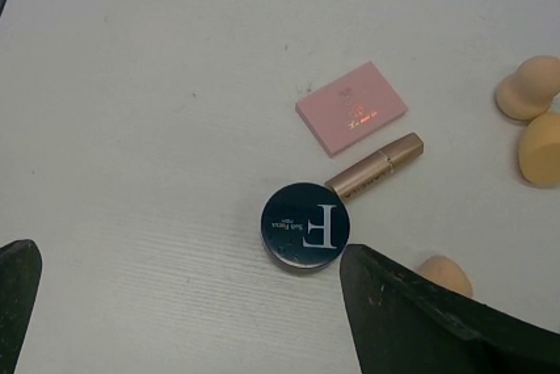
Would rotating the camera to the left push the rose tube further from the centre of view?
yes

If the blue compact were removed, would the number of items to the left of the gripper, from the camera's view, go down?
no

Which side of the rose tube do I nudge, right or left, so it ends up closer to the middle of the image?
right

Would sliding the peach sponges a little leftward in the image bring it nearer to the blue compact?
yes

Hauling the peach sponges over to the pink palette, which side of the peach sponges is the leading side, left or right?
left

